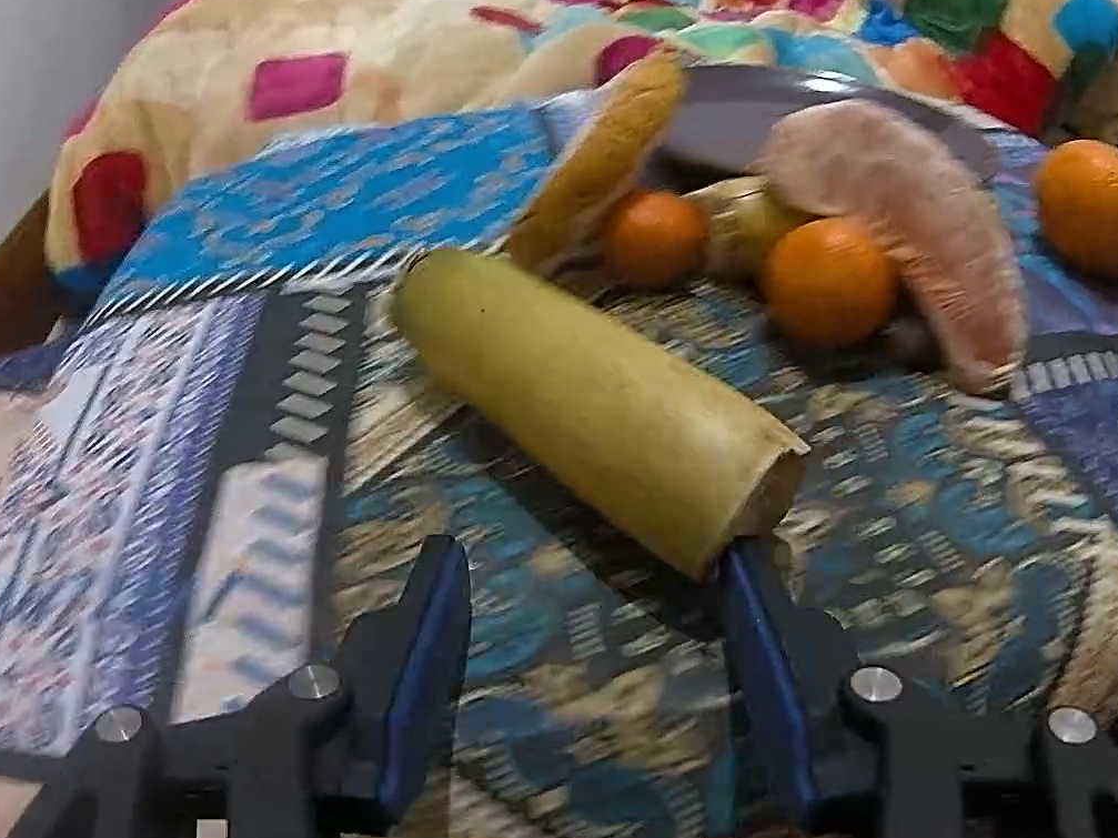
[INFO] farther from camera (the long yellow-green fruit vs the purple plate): the purple plate
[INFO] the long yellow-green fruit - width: 3.2 cm
